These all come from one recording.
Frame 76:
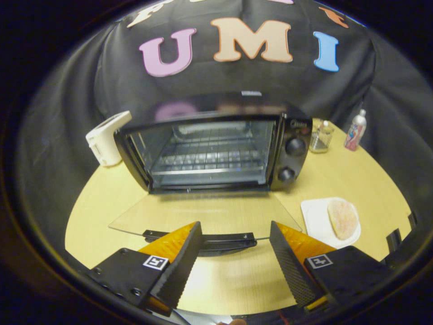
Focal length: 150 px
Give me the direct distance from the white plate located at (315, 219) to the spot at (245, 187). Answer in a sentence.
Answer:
The distance of the white plate located at (315, 219) from the spot at (245, 187) is about 16.4 cm.
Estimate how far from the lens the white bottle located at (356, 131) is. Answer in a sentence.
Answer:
The white bottle located at (356, 131) lies at roughly 34.3 cm from the camera.
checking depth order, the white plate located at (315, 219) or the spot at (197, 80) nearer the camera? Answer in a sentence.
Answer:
From the camera's viewpoint, the closer of the white plate located at (315, 219) and the spot at (197, 80) is the white plate located at (315, 219).
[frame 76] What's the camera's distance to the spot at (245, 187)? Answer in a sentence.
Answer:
The spot at (245, 187) lies at roughly 29.5 cm from the camera.
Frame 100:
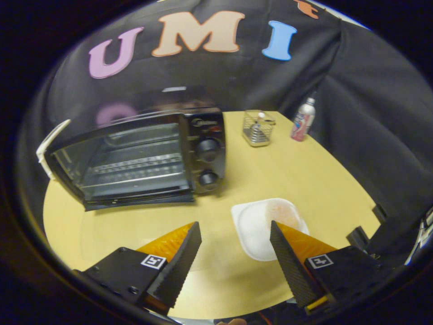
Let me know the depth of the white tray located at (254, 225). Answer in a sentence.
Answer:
The white tray located at (254, 225) has a depth from the camera of 23.8 cm.
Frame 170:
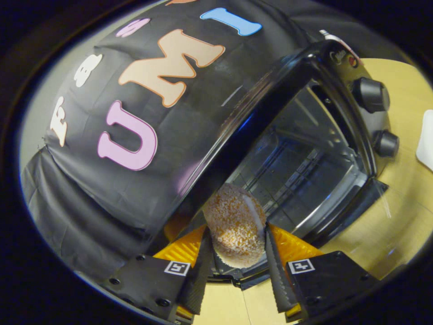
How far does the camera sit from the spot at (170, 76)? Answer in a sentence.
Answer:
Along the camera's viewing axis, the spot at (170, 76) is 44.3 cm out.
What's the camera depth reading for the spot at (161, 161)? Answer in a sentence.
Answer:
The depth of the spot at (161, 161) is 59.7 cm.
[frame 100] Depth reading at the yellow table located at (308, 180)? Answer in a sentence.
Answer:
The yellow table located at (308, 180) sits 32.9 cm from the camera.
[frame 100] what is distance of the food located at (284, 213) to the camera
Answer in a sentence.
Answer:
Seen from the camera, the food located at (284, 213) lies at a depth of 24.4 cm.
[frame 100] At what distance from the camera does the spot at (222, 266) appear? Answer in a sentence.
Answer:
The distance from the camera to the spot at (222, 266) is 18.5 cm.
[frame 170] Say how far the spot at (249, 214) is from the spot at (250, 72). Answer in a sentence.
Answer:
The segment joining the spot at (249, 214) and the spot at (250, 72) has a length of 57.8 cm.
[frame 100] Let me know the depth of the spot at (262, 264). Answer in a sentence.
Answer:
The spot at (262, 264) has a depth from the camera of 18.1 cm.
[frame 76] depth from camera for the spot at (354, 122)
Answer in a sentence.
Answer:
The spot at (354, 122) sits 34.1 cm from the camera.
